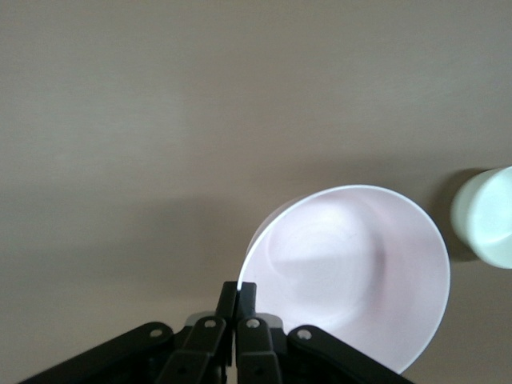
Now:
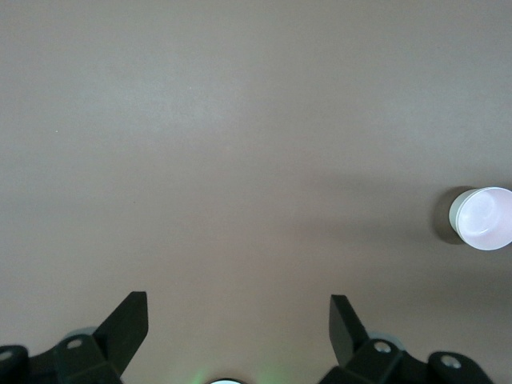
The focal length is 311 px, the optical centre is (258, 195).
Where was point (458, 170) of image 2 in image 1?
[450, 143]
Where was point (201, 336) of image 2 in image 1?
out of view
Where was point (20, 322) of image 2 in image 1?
out of view
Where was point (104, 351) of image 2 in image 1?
on the gripper
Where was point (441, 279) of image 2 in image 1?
[450, 320]
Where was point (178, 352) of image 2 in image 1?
out of view
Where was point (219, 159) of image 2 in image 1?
[46, 181]
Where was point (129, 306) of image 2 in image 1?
on the gripper
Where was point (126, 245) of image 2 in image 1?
out of view
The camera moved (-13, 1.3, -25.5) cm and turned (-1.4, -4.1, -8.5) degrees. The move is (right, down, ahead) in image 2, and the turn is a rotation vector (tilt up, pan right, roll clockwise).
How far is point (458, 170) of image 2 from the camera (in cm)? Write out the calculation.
Same point in image 1: (450, 143)
Lens distortion: small
With the camera's turn undone = (450, 143) rotated by (1.4, 4.1, 8.5) degrees = (489, 165)
Shift in x = 489 - 458 = 31 px
Pixels from centre = 489 - 258 = 231 px
Depth = (focal length × move right - pixels from centre × move ahead) / shift = (311 × (-13) - 231 × (-25.5)) / 31 = (-4043 - (-5890.5)) / 31 = 1847.5 / 31 = 59.6 cm
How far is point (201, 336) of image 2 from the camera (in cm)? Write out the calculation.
Same point in image 1: out of view, so can't triangulate
Depth by eye ≈ 67.9 cm
